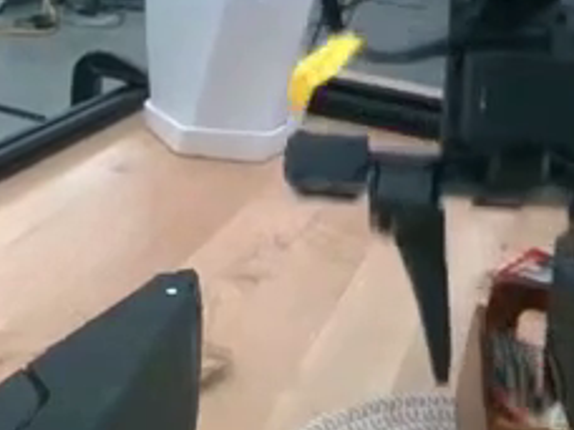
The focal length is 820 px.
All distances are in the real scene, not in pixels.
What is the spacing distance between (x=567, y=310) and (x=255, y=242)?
1.388 ft

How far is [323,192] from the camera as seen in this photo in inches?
13.83

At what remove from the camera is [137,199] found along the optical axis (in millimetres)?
554

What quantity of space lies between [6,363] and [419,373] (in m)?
0.197

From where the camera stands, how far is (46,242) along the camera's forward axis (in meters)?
0.490

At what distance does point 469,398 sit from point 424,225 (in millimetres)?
70

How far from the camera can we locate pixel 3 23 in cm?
411.6

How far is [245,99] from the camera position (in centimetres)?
61.8

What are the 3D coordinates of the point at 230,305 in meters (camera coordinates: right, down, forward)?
(-0.030, 0.048, 0.449)

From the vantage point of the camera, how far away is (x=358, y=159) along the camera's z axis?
1.057ft

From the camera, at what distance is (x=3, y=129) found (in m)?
2.812

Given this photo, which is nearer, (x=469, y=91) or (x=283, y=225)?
(x=469, y=91)

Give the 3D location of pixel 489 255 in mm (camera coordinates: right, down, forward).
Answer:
(132, 25, 536)

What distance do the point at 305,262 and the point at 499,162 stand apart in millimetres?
203

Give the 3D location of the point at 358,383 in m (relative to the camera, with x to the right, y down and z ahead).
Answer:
(0.035, 0.080, 0.399)

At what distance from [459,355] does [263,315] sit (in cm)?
10.5

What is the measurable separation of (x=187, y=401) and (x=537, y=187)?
0.253m

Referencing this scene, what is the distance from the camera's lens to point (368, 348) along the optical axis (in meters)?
0.427

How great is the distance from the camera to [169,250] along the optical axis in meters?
0.497
